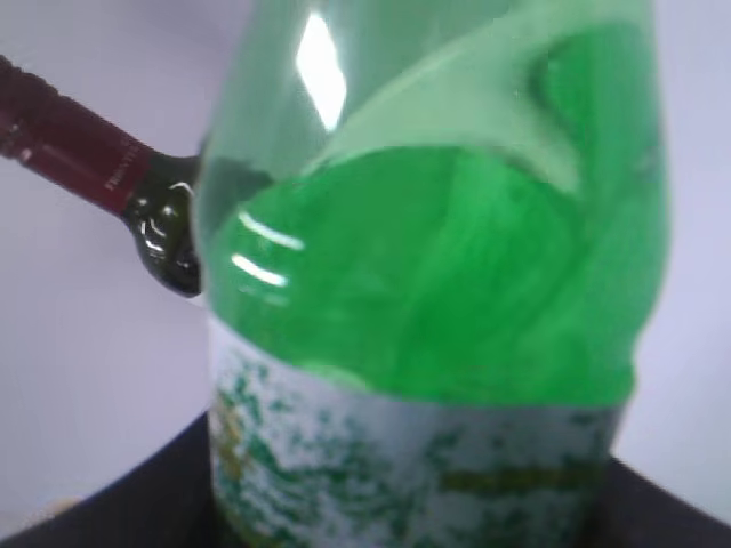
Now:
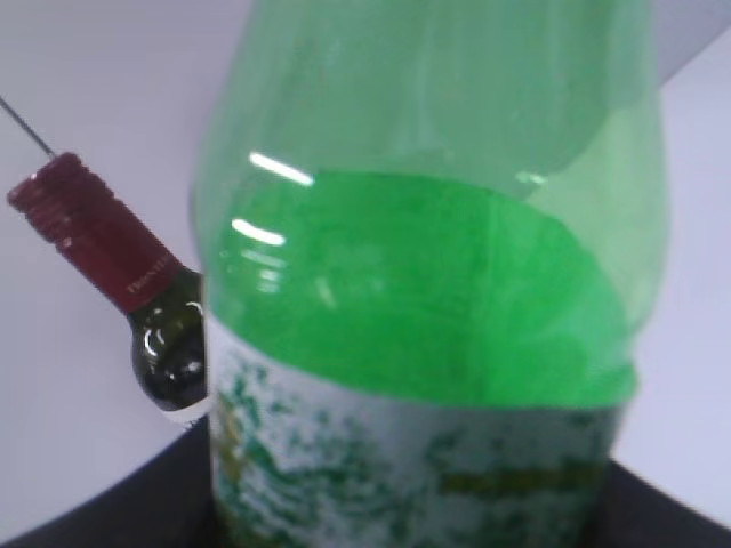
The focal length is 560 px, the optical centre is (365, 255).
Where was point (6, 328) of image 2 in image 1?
[41, 270]
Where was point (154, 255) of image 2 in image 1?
[122, 146]
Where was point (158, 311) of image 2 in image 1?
[143, 202]
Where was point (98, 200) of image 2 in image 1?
[42, 100]
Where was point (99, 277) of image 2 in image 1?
[74, 182]
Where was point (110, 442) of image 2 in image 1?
[176, 349]
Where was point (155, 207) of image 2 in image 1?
[135, 114]
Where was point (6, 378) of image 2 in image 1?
[60, 315]
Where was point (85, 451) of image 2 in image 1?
[157, 362]
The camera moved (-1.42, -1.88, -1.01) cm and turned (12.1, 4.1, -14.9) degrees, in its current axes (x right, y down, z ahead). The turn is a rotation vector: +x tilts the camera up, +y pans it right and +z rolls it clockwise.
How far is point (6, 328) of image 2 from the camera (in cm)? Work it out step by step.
Match in image 1: (41, 270)
Lens distortion: small
Corrected for the turn = (41, 270) rotated by (-12.1, -4.1, 14.9) degrees = (-27, 297)
Parallax in x = -27 - 6 = -33 px
Pixels from centre = -27 - 365 = -392 px
Depth = (focal length * move right - pixels from centre * move ahead) / parallax = (560 * (-1.42) - (-392) * (-1.01)) / (-33) = (-795.2 - 395.92) / (-33) = -1191.12 / (-33) = 36.1 cm
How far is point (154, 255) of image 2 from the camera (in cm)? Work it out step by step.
Match in image 1: (122, 146)
Lens distortion: small
Corrected for the turn = (122, 146) rotated by (-12.1, -4.1, 14.9) degrees = (103, 199)
Parallax in y = 199 - 255 = -56 px
Pixels from centre = 199 - 255 = -56 px
Depth = (focal length * move down - pixels from centre * move ahead) / parallax = (560 * (-1.88) - (-56) * (-1.01)) / (-56) = (-1052.8 - 56.56) / (-56) = -1109.36 / (-56) = 19.8 cm
